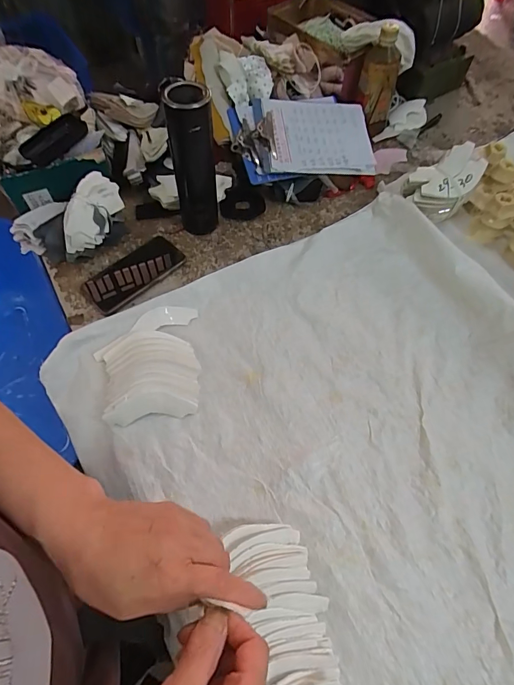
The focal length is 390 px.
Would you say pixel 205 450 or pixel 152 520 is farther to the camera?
pixel 205 450

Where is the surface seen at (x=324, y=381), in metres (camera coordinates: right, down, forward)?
(0.096, 0.055, 0.555)

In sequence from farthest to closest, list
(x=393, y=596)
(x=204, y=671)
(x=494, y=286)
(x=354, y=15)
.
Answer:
(x=354, y=15) → (x=494, y=286) → (x=393, y=596) → (x=204, y=671)

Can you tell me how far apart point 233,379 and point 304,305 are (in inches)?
6.48

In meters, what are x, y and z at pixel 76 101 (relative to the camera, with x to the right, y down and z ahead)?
(-0.319, -0.428, 0.678)

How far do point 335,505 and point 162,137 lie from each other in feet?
2.292

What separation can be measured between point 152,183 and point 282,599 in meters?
0.664

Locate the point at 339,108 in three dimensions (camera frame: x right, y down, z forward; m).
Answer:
(0.165, -0.467, 0.771)

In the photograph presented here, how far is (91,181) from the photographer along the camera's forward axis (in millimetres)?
618

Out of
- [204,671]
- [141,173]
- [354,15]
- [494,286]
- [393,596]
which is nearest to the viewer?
[204,671]

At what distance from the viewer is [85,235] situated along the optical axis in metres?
0.596

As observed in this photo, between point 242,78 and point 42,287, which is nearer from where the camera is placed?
point 242,78

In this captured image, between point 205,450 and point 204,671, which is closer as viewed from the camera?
point 204,671

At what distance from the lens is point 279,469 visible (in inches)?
19.48

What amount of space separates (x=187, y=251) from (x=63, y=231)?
0.641ft

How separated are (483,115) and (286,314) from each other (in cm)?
71.6

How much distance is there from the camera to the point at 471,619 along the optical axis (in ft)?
1.401

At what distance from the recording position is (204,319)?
59.5 cm

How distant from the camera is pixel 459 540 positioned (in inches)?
18.14

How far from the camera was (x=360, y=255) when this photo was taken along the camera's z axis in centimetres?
65.5

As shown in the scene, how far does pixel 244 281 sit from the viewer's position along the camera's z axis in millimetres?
615

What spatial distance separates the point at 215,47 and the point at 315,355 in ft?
2.027

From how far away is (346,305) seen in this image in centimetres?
61.4
